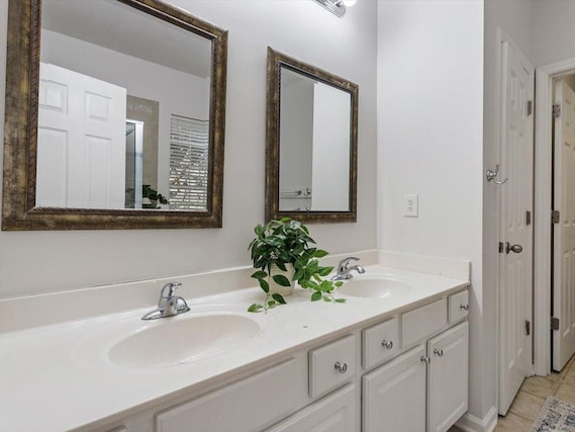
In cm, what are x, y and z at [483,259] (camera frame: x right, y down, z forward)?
(91, 20, 154)

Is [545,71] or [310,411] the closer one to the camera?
[310,411]

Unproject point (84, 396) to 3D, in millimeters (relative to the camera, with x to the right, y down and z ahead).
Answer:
(-366, 324, 583)

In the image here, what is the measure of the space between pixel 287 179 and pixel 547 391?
1.99m

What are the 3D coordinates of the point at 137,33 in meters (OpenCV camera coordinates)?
(-0.51, -0.62, 1.10)

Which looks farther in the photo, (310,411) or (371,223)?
(371,223)

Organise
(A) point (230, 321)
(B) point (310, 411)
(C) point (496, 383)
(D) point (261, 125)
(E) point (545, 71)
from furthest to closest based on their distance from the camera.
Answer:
1. (E) point (545, 71)
2. (C) point (496, 383)
3. (D) point (261, 125)
4. (A) point (230, 321)
5. (B) point (310, 411)

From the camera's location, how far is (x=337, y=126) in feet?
5.72

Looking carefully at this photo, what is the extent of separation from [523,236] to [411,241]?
0.76m

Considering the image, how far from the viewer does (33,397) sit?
1.89 ft

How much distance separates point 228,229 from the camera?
131 centimetres

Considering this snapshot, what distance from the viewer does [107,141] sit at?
1027 mm

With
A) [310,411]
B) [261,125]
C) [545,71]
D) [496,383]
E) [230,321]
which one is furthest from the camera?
[545,71]

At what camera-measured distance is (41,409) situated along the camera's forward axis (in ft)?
1.78

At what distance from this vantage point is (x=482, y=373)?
1.56 meters

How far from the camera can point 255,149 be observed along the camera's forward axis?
1.39m

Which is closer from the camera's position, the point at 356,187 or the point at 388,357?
the point at 388,357

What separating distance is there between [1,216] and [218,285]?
691mm

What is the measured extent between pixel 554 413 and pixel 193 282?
1.98m

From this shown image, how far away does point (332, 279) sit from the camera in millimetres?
1554

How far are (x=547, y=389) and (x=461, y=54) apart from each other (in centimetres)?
198

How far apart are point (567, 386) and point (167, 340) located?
7.77 feet

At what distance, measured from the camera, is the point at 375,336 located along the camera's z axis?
1.07 m
